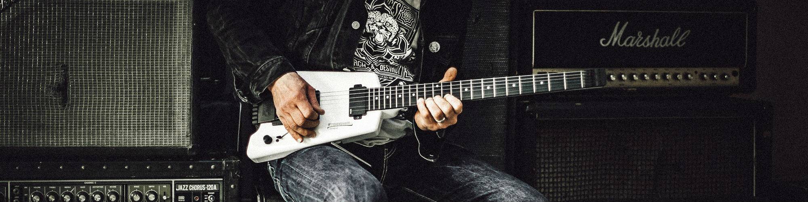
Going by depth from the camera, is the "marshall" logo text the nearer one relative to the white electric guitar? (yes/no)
No
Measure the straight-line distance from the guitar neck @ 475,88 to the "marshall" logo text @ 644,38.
72 centimetres
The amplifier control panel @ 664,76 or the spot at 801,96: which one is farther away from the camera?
The spot at 801,96
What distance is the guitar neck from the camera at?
152 centimetres
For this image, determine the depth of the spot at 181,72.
164 centimetres
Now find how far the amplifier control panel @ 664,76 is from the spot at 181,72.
133 centimetres
